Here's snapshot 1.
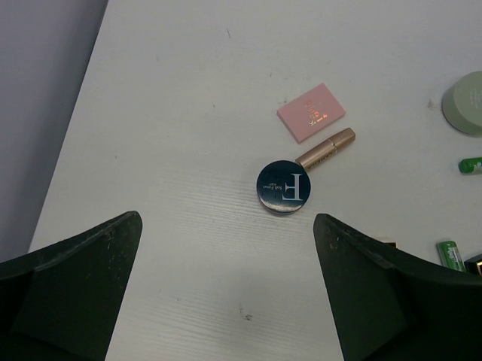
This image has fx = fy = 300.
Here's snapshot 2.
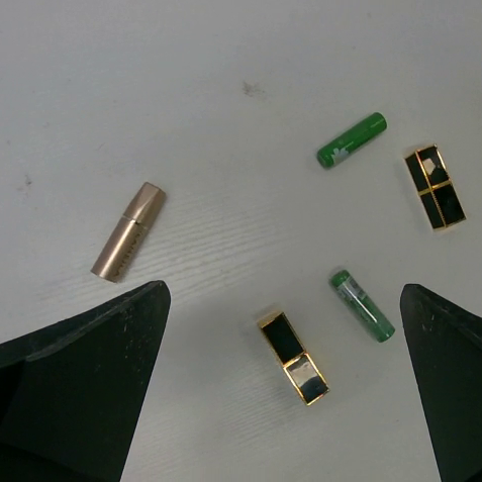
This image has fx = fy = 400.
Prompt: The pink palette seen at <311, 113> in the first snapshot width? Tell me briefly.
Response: Close to 5.2 cm.

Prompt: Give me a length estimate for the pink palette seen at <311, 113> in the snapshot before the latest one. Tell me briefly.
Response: Somewhere around 7.5 cm.

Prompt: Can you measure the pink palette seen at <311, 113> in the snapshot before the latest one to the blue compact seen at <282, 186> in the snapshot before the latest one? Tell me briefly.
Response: About 10.9 cm apart.

